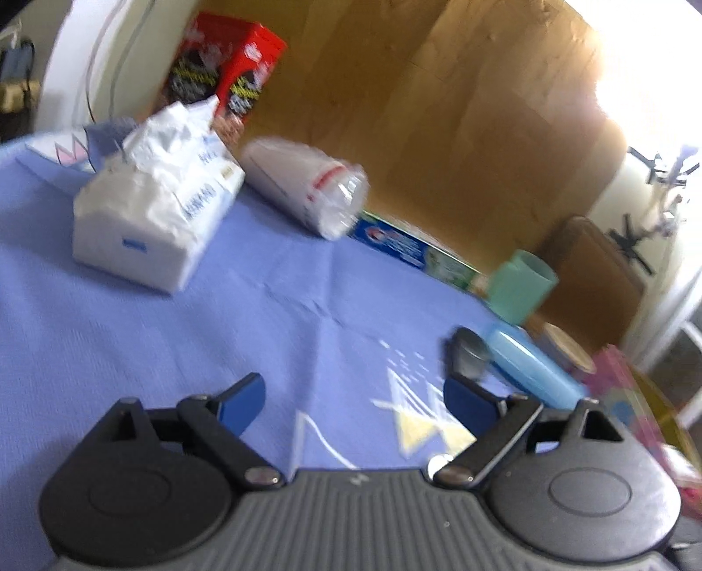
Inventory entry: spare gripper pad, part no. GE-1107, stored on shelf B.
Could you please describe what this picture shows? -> A gripper's two dark jaws reach over a table with a blue cloth, on which sit a white tissue pack, a green cup, a toothpaste-style box and other household items.
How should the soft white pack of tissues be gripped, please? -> Gently, by its sides, without crushing it.
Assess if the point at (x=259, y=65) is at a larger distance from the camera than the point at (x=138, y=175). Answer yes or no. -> Yes.
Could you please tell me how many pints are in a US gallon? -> Eight pints.
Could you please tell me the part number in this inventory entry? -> The part number is GE-1107.
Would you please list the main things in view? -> There is a tissue pack, a red packet, a clear-wrapped white roll-shaped item, a long thin box, a green cup, a blue case and a gripper.
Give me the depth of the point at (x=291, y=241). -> 0.316 m.
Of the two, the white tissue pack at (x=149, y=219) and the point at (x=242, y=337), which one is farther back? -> The point at (x=242, y=337).
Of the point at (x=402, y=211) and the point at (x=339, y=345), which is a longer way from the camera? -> The point at (x=402, y=211).
